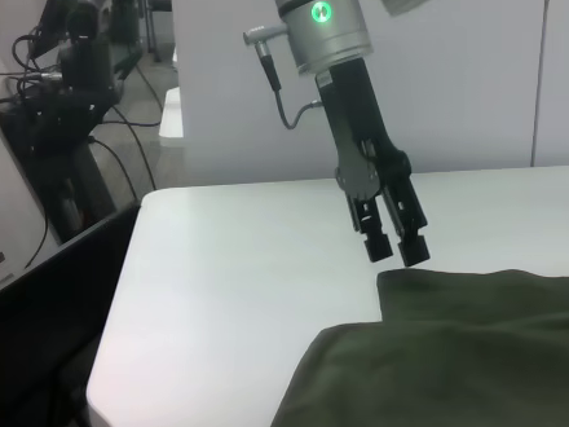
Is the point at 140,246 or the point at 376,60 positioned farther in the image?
the point at 376,60

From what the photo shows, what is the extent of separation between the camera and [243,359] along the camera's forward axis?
52.2cm

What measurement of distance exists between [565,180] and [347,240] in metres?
0.284

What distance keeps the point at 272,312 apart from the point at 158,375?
0.105 meters

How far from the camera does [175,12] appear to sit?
812 millimetres

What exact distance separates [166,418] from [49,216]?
1.454m

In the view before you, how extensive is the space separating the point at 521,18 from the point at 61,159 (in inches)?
48.21

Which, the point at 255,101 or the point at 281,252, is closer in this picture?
the point at 281,252

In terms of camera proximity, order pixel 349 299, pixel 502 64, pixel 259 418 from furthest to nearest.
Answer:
pixel 502 64
pixel 349 299
pixel 259 418

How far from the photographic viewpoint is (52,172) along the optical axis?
179.6 centimetres

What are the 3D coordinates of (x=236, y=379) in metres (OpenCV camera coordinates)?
(-0.030, 0.105, 0.499)

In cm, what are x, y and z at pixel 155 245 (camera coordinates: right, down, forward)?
(-11.4, 2.8, 70.9)

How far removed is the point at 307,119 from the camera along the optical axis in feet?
2.819

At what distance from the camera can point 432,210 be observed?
0.762 meters

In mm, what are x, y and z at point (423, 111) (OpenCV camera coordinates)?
(154, -113, 858)

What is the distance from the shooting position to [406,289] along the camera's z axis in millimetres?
601

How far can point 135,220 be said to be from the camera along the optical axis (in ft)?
2.611

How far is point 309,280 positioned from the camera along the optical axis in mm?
628

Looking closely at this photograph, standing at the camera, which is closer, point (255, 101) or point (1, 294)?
point (1, 294)

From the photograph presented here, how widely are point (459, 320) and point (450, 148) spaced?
0.367 meters

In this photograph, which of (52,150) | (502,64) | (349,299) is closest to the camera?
(349,299)

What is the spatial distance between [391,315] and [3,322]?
12.13 inches

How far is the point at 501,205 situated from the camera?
0.769 metres
